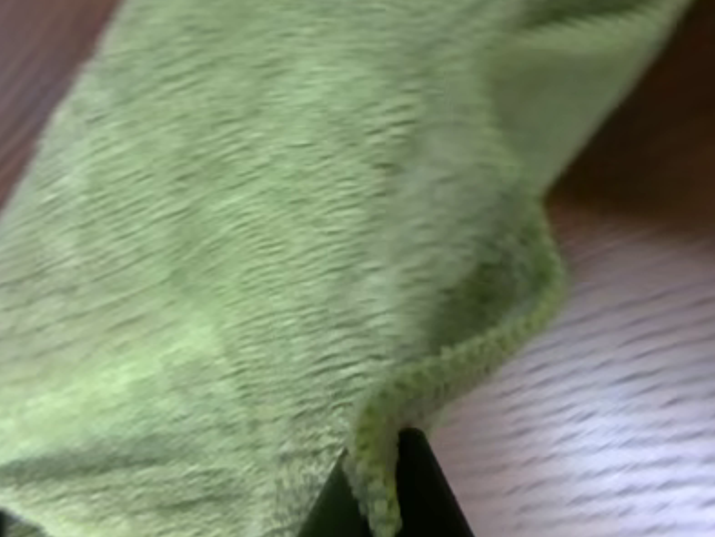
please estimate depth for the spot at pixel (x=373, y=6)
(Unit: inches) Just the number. 5
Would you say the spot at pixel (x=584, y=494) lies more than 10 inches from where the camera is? nope
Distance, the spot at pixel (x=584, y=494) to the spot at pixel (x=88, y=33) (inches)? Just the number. 8
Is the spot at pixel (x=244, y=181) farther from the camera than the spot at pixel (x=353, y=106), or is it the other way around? spot at pixel (x=244, y=181)
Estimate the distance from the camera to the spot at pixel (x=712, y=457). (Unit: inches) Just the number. 5
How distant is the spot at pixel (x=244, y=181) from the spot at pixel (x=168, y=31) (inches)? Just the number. 2
